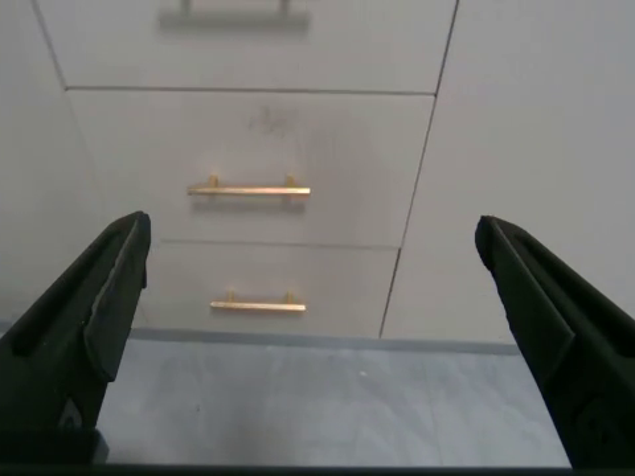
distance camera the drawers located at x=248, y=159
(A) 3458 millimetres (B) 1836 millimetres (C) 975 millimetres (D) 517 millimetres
(D) 517 millimetres
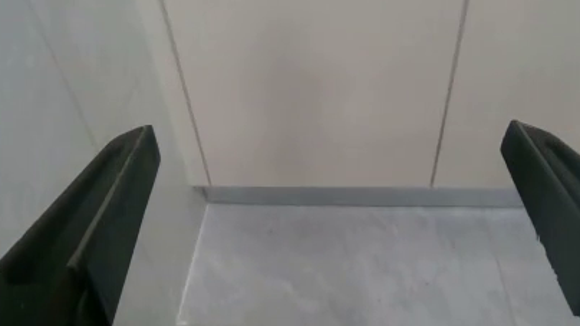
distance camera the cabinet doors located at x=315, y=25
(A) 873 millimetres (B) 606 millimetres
(B) 606 millimetres
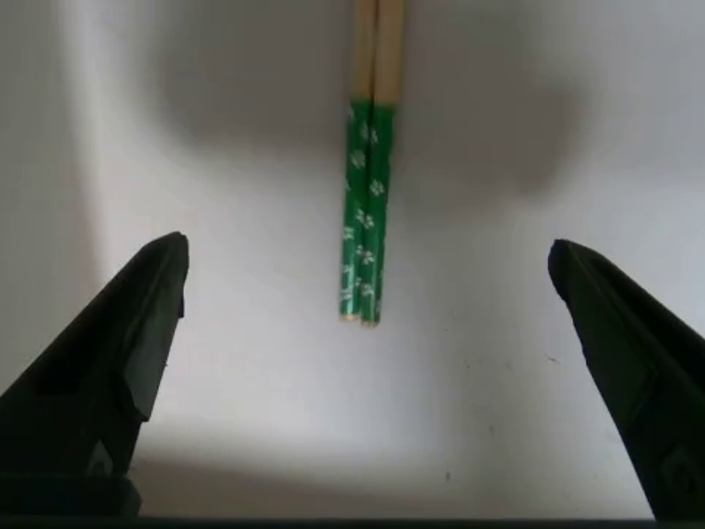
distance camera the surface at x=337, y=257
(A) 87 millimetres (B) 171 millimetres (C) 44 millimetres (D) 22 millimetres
(B) 171 millimetres
